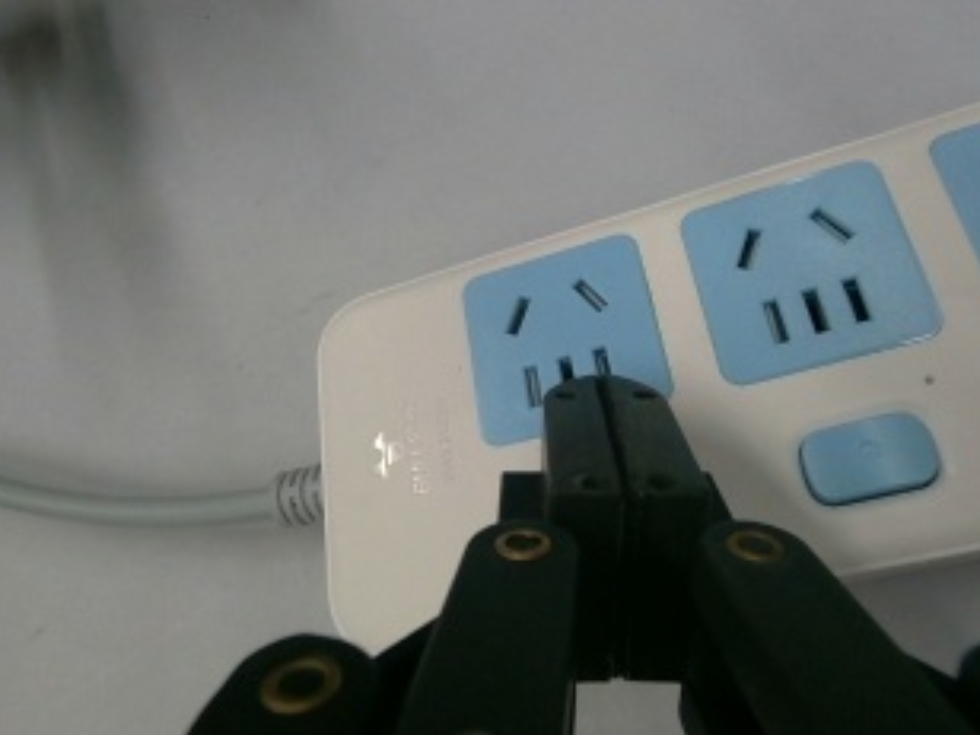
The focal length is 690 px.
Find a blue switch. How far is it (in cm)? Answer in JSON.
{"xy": [873, 456], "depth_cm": 10.2}
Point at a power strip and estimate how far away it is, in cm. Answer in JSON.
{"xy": [905, 313], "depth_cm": 10.8}
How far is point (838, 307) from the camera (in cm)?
11.1
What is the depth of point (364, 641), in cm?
11.7
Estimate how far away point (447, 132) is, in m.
0.188
